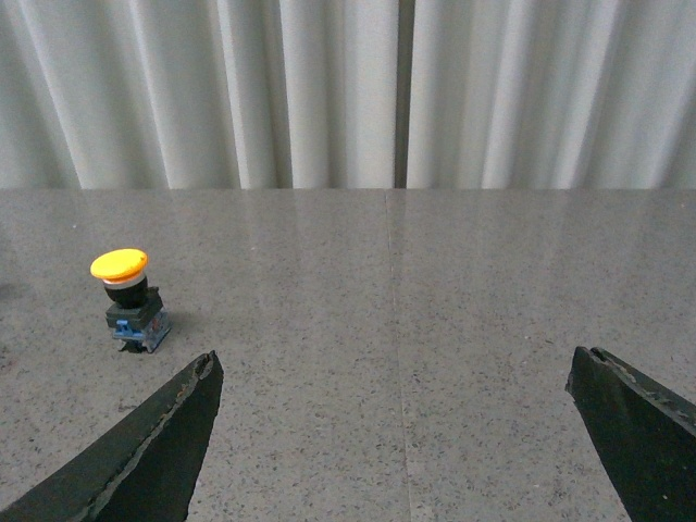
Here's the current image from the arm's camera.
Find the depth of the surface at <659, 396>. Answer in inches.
3.1

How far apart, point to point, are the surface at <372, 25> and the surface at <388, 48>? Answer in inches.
1.4

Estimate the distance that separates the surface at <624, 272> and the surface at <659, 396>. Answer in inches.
16.9

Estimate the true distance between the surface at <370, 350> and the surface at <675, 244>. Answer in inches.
15.8

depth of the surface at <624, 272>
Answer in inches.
17.5

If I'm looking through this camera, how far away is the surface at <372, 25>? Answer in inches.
21.8

